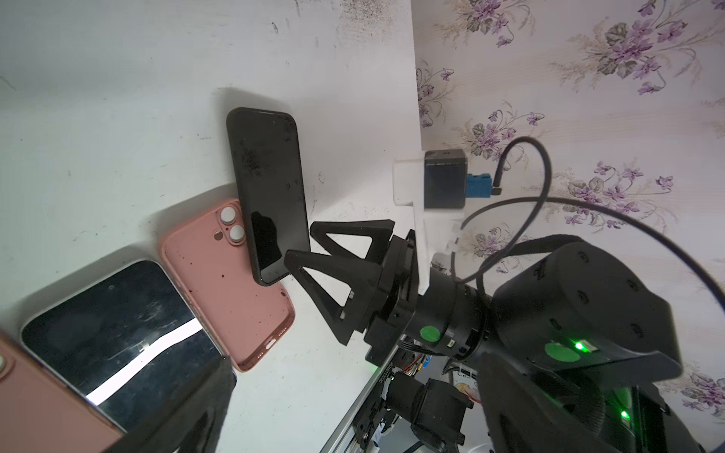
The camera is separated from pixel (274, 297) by two hundred seventy-five millimetres.
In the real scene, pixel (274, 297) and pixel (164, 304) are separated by one hundred one millimetres, point to point.
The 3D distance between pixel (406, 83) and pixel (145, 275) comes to four hundred forty-four millimetres.
